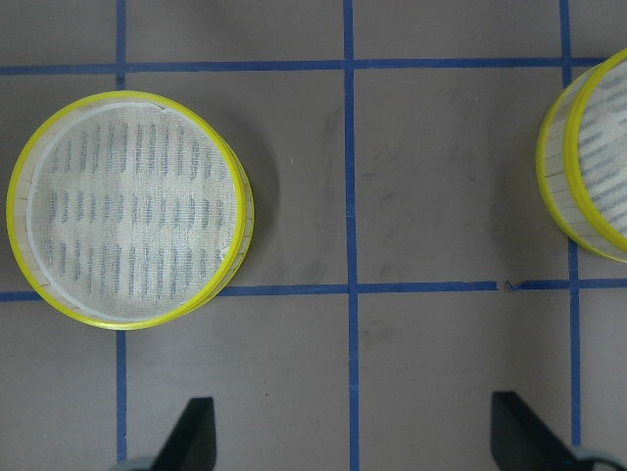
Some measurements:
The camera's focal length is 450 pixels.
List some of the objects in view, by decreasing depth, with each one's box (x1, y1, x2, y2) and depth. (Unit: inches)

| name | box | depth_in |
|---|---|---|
| round yellow-rimmed container | [536, 50, 627, 262] | 18.2 |
| round yellow-rimmed container | [7, 91, 254, 330] | 17.5 |

